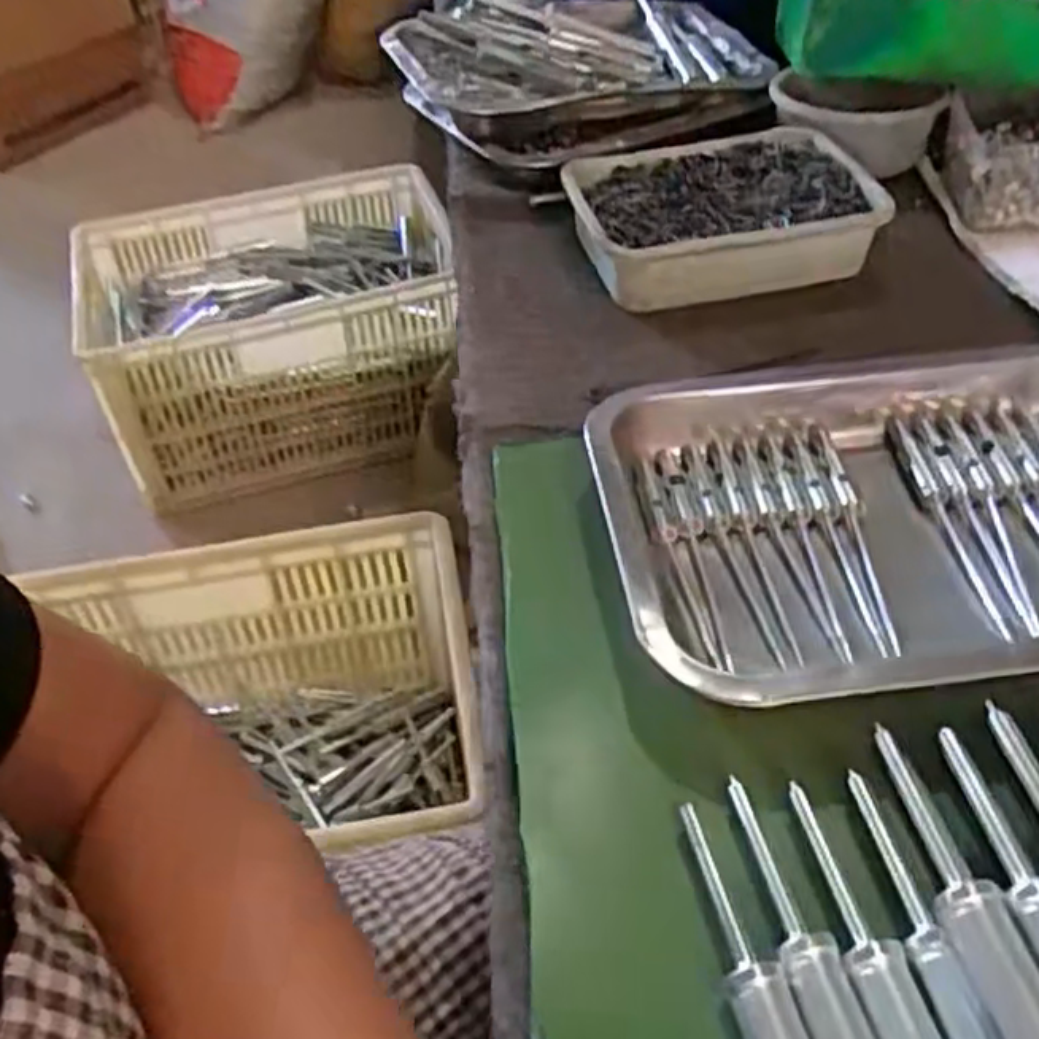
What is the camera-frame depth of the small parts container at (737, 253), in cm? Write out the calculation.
Opposite edges: (581, 245), (891, 195)
Physical size across the view ~ 19.8 cm
Size in pixels = sqrt((891 - 581)**2 + (245 - 195)**2) = 314 px
Focal length ~ 1030 px
Distance = focal length * physical size / size in pixels = 1030 * 19.8 / 314 = 64.9 cm
